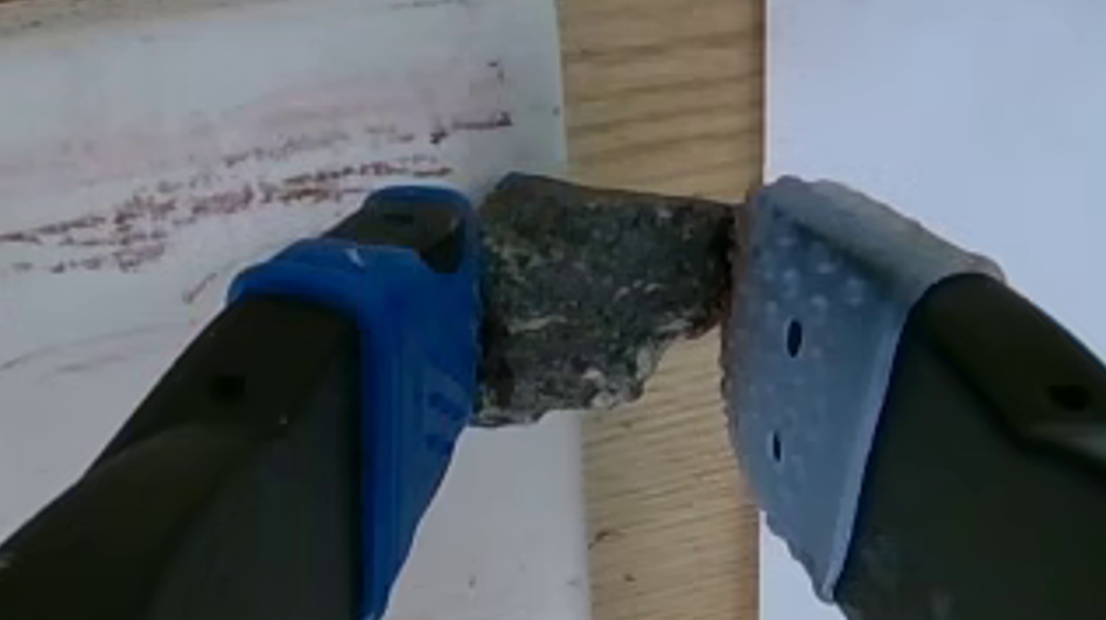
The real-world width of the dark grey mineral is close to 2.3 cm.
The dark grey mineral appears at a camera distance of 13.1 cm.
